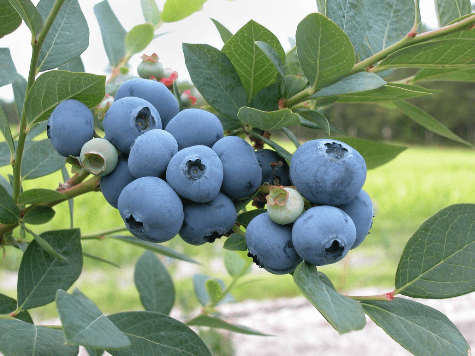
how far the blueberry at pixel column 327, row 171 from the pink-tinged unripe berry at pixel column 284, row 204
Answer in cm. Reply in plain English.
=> 1.2 cm or so.
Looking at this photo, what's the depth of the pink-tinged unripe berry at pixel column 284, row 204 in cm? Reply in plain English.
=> Looks like 14.3 cm.
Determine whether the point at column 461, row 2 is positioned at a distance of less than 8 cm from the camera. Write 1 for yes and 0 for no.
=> 0
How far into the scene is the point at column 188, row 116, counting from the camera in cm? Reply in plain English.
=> Estimated at 15.6 cm.
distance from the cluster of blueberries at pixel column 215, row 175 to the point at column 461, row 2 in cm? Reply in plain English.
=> About 8.6 cm apart.
